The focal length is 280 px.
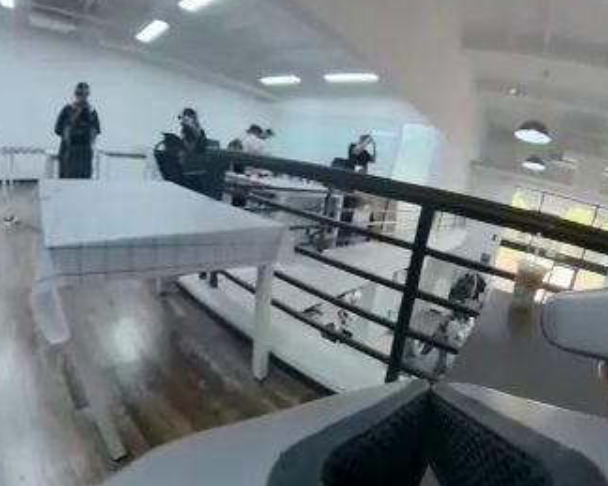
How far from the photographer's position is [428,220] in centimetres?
97.1

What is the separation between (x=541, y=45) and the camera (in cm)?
275.6

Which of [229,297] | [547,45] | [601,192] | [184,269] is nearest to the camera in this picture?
[184,269]

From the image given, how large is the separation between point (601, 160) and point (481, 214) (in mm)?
6487

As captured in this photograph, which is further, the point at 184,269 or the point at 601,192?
the point at 601,192

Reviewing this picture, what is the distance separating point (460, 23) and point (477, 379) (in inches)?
197.92

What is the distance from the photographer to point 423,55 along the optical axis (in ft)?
10.284

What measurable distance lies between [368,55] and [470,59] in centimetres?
297.6

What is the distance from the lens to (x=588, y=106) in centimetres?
319.8

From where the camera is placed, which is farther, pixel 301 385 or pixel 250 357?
pixel 250 357

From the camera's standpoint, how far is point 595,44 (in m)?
2.021

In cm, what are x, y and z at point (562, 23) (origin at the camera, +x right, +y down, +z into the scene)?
(301.7, -308.1, 211.2)

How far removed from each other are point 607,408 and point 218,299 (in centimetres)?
199.3

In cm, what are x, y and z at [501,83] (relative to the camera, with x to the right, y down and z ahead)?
(357.1, -328.2, 418.3)

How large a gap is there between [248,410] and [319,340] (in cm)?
54.6

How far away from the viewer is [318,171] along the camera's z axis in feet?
4.230

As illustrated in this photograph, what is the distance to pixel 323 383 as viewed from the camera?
4.138 feet

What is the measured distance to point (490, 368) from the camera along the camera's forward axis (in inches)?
13.95

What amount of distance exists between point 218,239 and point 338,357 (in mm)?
860

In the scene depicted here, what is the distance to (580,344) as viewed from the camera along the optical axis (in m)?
0.065

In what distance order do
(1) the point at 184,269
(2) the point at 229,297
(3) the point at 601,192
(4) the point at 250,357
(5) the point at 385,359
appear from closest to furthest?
(1) the point at 184,269 < (5) the point at 385,359 < (4) the point at 250,357 < (2) the point at 229,297 < (3) the point at 601,192

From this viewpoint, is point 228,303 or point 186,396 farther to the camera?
point 228,303

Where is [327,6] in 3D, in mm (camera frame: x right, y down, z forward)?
(23, -1890, 1980)
